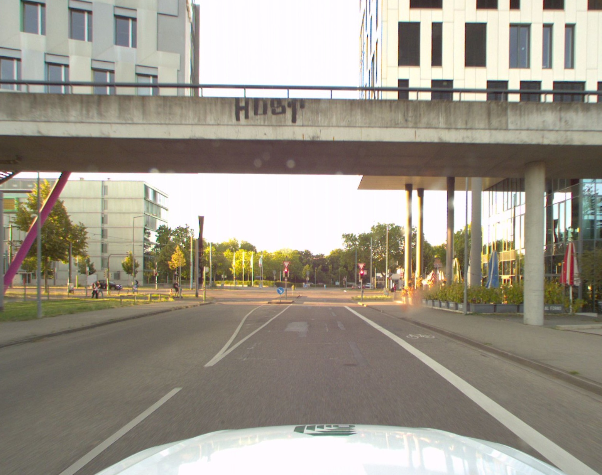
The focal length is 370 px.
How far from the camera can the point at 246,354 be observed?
316 inches

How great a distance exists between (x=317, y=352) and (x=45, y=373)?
16.9ft

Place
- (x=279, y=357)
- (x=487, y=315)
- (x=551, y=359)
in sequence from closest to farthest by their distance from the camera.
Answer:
(x=551, y=359) → (x=279, y=357) → (x=487, y=315)

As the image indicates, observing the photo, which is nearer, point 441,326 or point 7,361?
point 7,361

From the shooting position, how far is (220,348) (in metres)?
9.07

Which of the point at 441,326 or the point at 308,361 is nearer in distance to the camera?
the point at 308,361

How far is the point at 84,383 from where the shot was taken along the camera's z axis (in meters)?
5.95

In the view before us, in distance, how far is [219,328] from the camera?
13571mm

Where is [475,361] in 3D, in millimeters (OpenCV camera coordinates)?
(3388, 2361, 6859)

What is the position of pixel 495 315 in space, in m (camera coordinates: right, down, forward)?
(8.76, 3.48, 16.08)

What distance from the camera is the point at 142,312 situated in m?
21.9

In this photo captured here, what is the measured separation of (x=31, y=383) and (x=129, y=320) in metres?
12.6

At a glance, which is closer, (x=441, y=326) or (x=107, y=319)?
(x=441, y=326)

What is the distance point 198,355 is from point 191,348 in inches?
36.7

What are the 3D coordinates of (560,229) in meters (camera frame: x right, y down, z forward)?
(17.14, -0.45, 24.10)

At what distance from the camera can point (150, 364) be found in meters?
7.34

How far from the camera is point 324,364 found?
692 cm

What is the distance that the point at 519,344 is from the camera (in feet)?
26.2

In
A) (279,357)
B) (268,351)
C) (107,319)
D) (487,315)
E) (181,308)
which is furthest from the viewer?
(181,308)

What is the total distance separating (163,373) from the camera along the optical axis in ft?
21.3

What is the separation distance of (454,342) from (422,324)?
158 inches

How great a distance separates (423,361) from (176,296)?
3697 centimetres

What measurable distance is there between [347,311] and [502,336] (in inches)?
519
